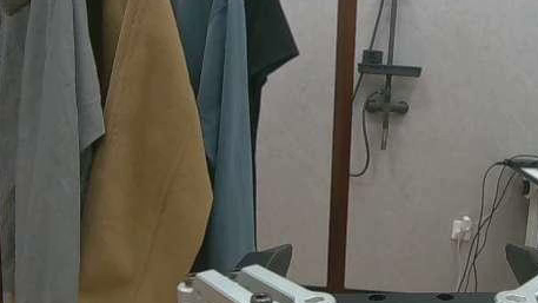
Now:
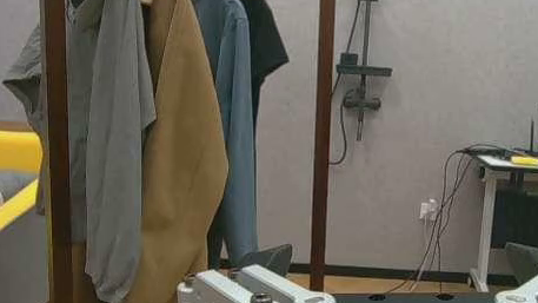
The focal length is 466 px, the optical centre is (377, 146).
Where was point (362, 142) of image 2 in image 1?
[386, 151]
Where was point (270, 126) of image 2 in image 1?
[283, 133]
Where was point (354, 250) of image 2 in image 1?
[378, 273]
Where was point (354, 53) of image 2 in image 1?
[379, 50]
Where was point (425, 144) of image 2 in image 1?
[459, 153]
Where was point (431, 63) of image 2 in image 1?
[466, 61]
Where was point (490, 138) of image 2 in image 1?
[534, 147]
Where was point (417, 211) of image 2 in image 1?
[448, 230]
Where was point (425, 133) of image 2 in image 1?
[459, 141]
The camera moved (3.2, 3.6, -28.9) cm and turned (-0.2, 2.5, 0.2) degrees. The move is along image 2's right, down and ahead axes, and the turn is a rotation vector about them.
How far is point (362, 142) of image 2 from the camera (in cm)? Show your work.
Match in image 1: (386, 151)
Lens distortion: small
With the camera's turn undone = (386, 151) rotated by (0.2, -2.5, -0.2) degrees = (366, 149)
Parallax in y = 149 − 142 = 7 px, too small to triangulate
Estimated depth ≈ 246.5 cm
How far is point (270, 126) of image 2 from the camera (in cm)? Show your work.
Match in image 1: (283, 133)
Lens distortion: small
With the camera's turn undone = (283, 133) rotated by (0.2, -2.5, -0.2) degrees = (262, 132)
Parallax in x = 262 − 270 = -8 px, too small to triangulate
Estimated depth ≈ 244.6 cm
